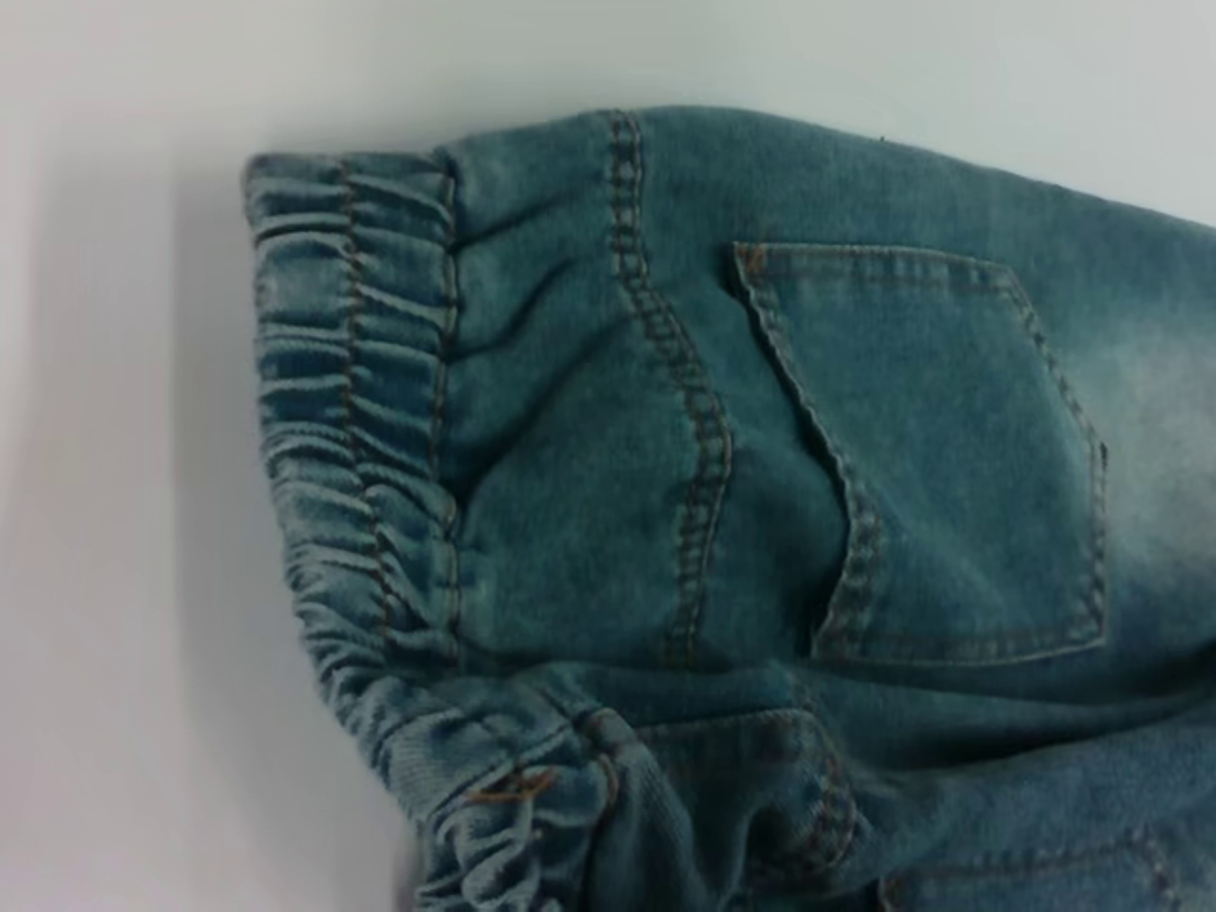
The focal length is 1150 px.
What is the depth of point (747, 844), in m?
0.250
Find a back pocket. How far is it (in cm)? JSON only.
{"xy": [914, 361], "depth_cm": 33.3}
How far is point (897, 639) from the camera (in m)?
0.298
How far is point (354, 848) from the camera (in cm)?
22.6
